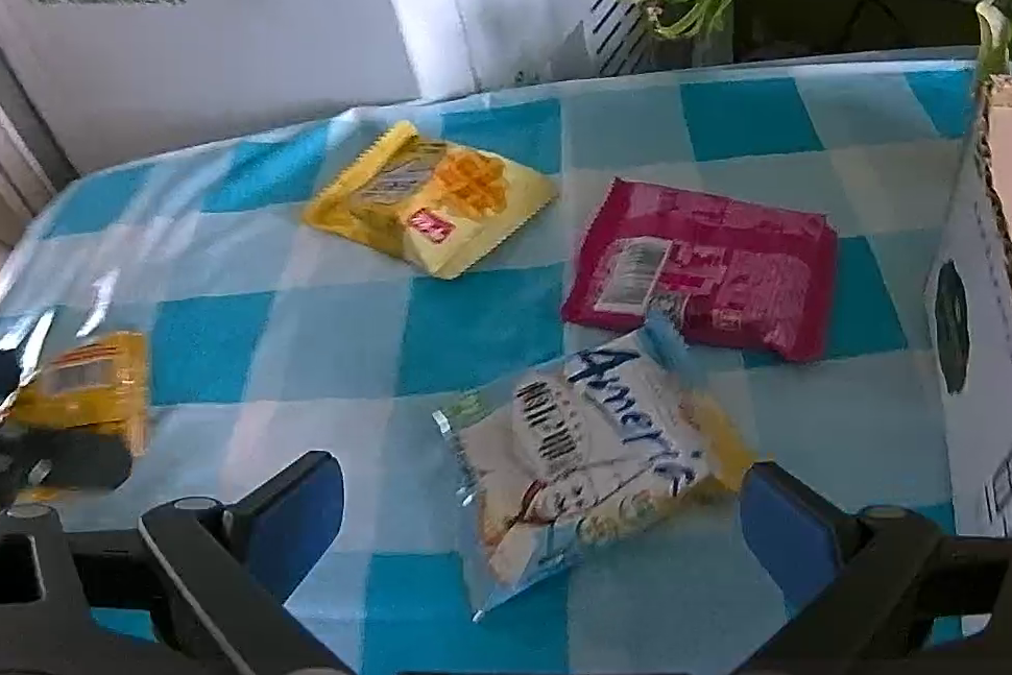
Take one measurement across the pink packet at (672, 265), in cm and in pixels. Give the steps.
Actual size ≈ 9.2 cm
Endpoints: (576, 250), (836, 291)
Size in the image = √((836 - 576)² + (291 - 250)²) = 263 px
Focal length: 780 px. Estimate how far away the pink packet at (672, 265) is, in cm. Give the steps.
Distance = focal length · actual size / size in the image = 780 · 9.2 / 263 = 27.3 cm
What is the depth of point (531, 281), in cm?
27.7
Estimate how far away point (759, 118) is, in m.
0.33
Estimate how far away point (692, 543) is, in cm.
19.7
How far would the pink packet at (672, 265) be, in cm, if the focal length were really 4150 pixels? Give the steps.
Distance = focal length · actual size / size in the image = 4150 · 9.2 / 263 = 145.2 cm
